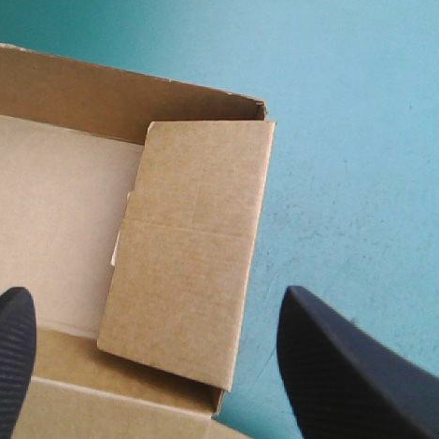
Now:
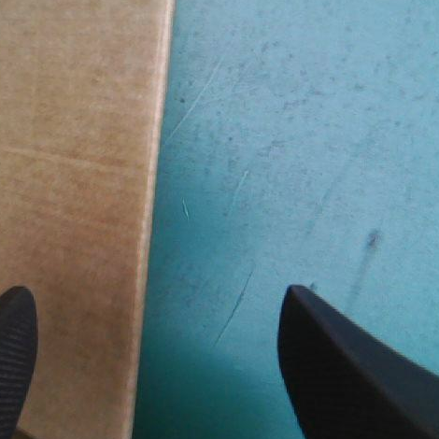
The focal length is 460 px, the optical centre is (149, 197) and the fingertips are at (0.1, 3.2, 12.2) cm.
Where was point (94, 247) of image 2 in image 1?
[222, 272]
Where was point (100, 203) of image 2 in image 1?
[227, 252]
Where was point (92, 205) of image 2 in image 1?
[222, 253]
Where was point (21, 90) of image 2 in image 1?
[187, 202]
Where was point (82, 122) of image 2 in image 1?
[220, 217]
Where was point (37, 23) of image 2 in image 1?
[200, 176]
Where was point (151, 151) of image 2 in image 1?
[255, 230]
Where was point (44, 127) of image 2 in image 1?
[198, 219]
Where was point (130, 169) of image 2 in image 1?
[244, 237]
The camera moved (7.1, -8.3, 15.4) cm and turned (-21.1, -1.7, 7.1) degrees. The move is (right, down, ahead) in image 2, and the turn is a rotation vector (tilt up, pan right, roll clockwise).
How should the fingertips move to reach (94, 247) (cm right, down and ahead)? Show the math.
In image 1: (222, 272)
Lens distortion: small
Without the rotation = (222, 272) rotated by (21.1, 1.7, -7.1) degrees = (235, 90)
Shift in y = 90 - 247 = -157 px
Pixels from centre = 90 - 197 = -107 px
Depth = (focal length * move down - pixels from centre * move ahead) / shift = (460 * (-8.3) - (-107) * 15.4) / (-157) = (-3818 - (-1647.8)) / (-157) = -2170.2 / (-157) = 13.8 cm
Right of the camera = (x - centre x) * depth / focal length = (94 - 149) * 13.8 / 460 = -1.6 cm
Down from the camera = (y - centre y) * depth / focal length = (247 - 197) * 13.8 / 460 = 1.5 cm
Offset = (right, down, depth) - fingertips = (-1.6, 1.5, 13.8) - (0.1, 3.2, 12.2) = (-1.7, -1.7, 1.6) cm
Between the fingers? no
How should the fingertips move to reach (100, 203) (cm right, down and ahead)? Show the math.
In image 1: (227, 252)
Lens distortion: small
Without the rotation = (227, 252) rotated by (21.1, 1.7, -7.1) degrees = (239, 69)
Shift in x = 239 - 100 = 139 px
Pixels from centre = 239 - 149 = 90 px
Depth = (focal length * move right - pixels from centre * move ahead) / shift = (460 * 7.1 - 90 * 15.4) / 139 = (3266 - 1386) / 139 = 1880 / 139 = 13.5 cm
Right of the camera = (x - centre x) * depth / focal length = (100 - 149) * 13.5 / 460 = -1.4 cm
Down from the camera = (y - centre y) * depth / focal length = (203 - 197) * 13.5 / 460 = 0.2 cm
Offset = (right, down, depth) - fingertips = (-1.4, 0.2, 13.5) - (0.1, 3.2, 12.2) = (-1.5, -3.0, 1.3) cm
Between the fingers? no
